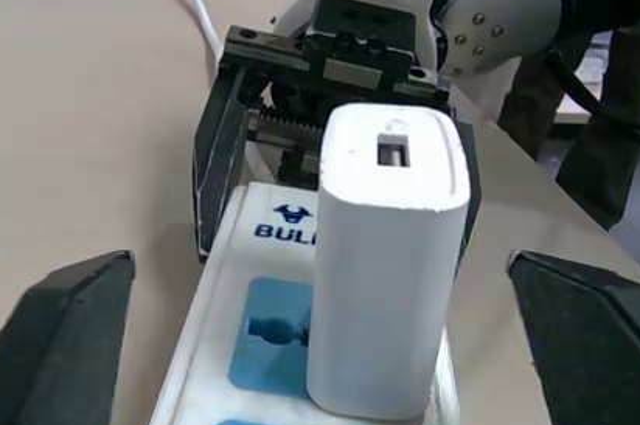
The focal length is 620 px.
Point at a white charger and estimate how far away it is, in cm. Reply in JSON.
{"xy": [393, 169], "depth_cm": 9.8}
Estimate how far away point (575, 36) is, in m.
0.29
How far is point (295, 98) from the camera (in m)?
0.22
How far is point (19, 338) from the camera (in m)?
0.07
